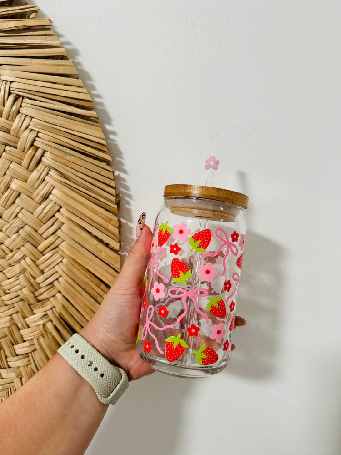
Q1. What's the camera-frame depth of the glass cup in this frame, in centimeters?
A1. 38.6

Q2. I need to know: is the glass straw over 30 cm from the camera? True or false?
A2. True

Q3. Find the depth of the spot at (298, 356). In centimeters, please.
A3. 48.0

